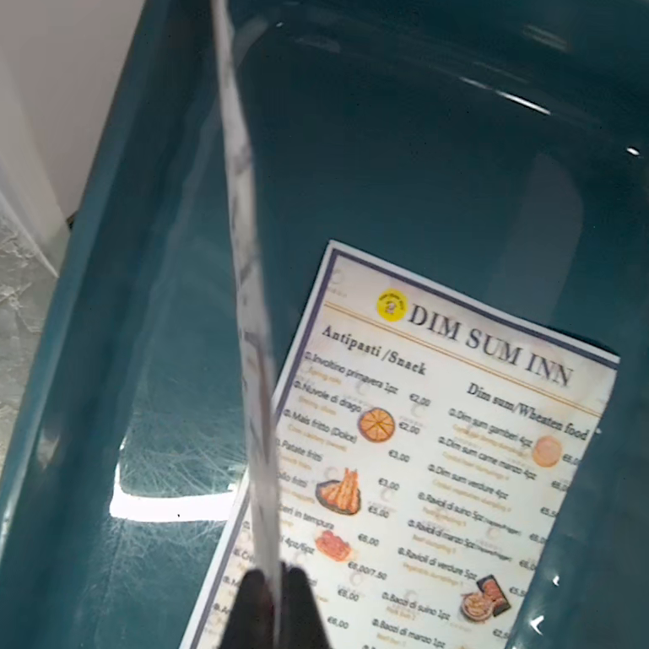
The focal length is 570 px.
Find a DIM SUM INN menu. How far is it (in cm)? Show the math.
Location: (440, 408)
Endpoints: (281, 482), (529, 580)
Apparent size = √((529 − 281)² + (580 − 482)²) = 267 px
True size ≈ 12.1 cm
Distance = focal length × true size ÷ apparent size = 570 × 12.1 ÷ 267 = 25.8 cm
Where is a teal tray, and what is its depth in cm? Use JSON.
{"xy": [518, 120], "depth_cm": 24.6}
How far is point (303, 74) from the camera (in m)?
0.240
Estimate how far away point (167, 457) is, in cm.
25.0
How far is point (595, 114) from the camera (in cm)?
24.5
